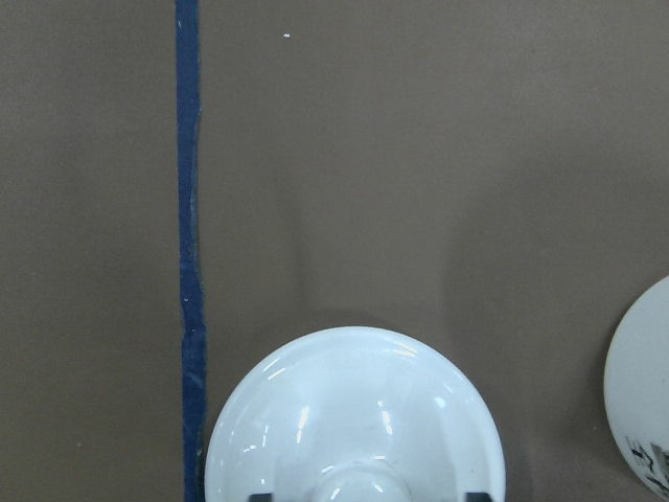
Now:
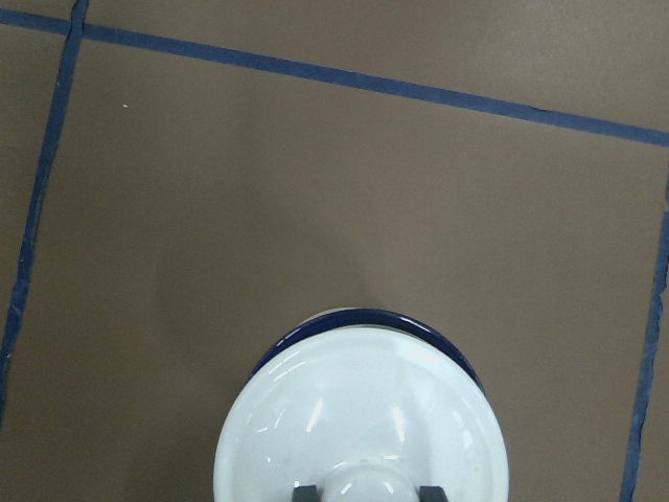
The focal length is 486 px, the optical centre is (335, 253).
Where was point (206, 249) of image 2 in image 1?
[458, 224]
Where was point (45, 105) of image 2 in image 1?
[168, 59]
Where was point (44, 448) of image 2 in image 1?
out of view
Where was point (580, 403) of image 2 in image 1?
out of view
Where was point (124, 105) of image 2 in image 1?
[286, 34]
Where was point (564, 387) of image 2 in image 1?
out of view
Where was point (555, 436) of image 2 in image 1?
out of view
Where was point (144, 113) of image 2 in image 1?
[319, 40]
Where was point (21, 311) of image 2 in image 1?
[202, 378]
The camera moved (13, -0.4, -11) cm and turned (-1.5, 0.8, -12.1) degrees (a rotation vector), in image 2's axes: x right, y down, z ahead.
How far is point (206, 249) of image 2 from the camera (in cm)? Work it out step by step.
Same point in image 1: (458, 224)
Lens distortion: small
With the camera's turn undone = (458, 224) rotated by (1.5, -0.8, 12.1) degrees = (456, 237)
Disparity in x = 456 - 206 = 250 px
Pixels from centre = 456 - 335 = 121 px
Depth = (focal length × move right - pixels from centre × move ahead) / disparity = (486 × 13 - 121 × (-11)) / 250 = (6318 - (-1331)) / 250 = 7649 / 250 = 30.6 cm
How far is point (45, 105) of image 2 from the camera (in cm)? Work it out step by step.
Same point in image 1: (168, 59)
Lens distortion: small
With the camera's turn undone = (168, 59) rotated by (1.5, -0.8, 12.1) degrees = (205, 11)
Disparity in x = 205 - 45 = 160 px
Pixels from centre = 205 - 335 = -130 px
Depth = (focal length × move right - pixels from centre × move ahead) / disparity = (486 × 13 - (-130) × (-11)) / 160 = (6318 - 1430) / 160 = 4888 / 160 = 30.6 cm
